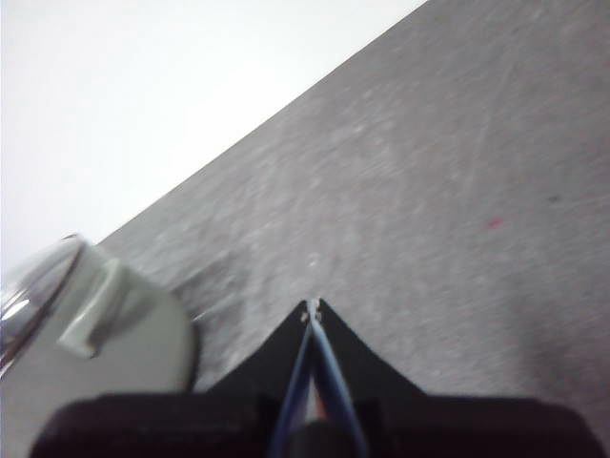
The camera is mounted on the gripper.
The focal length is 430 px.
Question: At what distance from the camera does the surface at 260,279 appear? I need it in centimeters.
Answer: 41.8 centimeters from the camera.

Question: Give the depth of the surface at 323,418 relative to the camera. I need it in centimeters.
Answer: Depth: 9.9 centimeters.

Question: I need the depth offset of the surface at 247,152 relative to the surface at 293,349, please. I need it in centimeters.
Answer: by 64.1 centimeters

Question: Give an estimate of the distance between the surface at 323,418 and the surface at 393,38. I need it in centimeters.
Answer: Approximately 64.5 centimeters.

